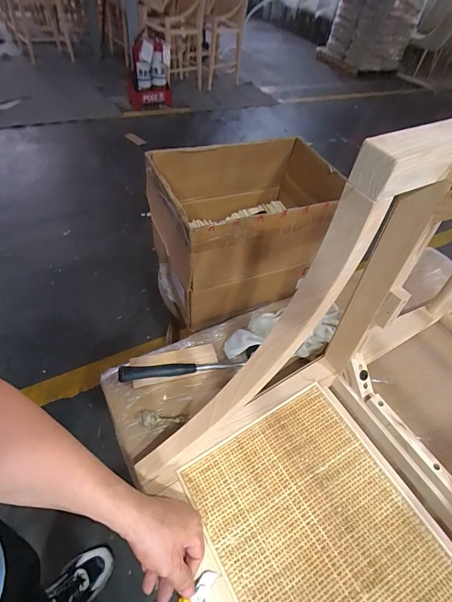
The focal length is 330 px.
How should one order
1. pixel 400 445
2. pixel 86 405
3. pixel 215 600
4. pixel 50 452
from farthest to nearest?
pixel 86 405
pixel 400 445
pixel 215 600
pixel 50 452

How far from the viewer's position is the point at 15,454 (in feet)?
1.042

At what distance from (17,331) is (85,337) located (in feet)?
1.005

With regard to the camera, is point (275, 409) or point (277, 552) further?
point (275, 409)

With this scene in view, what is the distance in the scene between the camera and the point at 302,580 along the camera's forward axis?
0.431m

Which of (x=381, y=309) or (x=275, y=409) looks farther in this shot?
(x=275, y=409)

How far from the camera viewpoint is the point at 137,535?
381 millimetres

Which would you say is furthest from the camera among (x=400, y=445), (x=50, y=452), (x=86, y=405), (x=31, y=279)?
(x=31, y=279)

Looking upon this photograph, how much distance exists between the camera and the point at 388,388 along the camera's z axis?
0.668 metres

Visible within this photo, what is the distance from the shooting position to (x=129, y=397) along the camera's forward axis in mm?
600

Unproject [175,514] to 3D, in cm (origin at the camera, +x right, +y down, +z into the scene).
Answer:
(-6.4, 27.1, 41.3)

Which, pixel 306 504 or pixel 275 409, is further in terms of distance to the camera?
pixel 275 409

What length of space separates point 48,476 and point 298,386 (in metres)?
0.392

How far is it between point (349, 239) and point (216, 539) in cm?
44.3

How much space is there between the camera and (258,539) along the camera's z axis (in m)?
0.458

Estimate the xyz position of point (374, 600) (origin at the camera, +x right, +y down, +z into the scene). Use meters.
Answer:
(0.189, 0.381, 0.414)

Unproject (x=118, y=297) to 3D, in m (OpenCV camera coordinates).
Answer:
(-0.582, -0.022, 1.764)

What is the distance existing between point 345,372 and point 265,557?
0.302 meters

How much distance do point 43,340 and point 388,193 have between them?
1.690 metres

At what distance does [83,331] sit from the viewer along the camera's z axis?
1.646 m

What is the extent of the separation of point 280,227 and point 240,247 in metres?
0.086

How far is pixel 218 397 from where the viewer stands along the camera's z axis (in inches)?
19.03

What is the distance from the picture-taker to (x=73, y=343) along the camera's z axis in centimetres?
162.2
